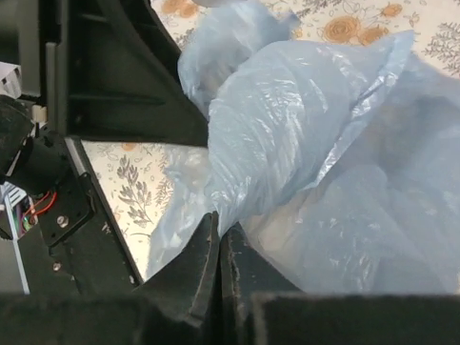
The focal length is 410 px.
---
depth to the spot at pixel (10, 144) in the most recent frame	0.443 m
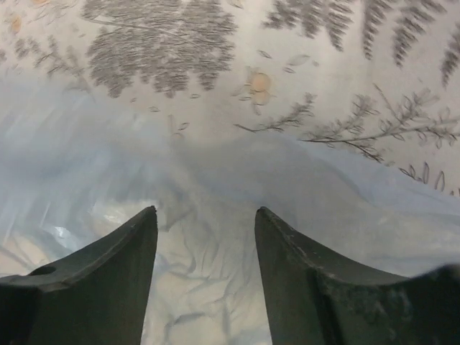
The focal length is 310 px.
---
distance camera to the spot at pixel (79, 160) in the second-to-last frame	0.538 m
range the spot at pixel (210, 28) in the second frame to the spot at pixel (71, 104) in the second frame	0.132 m
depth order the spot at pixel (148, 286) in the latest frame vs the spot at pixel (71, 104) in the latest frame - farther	the spot at pixel (71, 104) in the latest frame
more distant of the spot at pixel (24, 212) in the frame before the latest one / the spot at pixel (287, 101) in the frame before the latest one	the spot at pixel (24, 212) in the frame before the latest one
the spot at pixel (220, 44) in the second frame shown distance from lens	0.171 m
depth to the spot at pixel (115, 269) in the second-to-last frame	0.435 m
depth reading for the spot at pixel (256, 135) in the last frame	0.167 m
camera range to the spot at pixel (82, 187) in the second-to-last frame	0.508 m
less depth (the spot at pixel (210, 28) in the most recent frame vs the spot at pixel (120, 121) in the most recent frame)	the spot at pixel (210, 28) in the most recent frame
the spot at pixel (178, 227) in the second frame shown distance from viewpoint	0.199 m
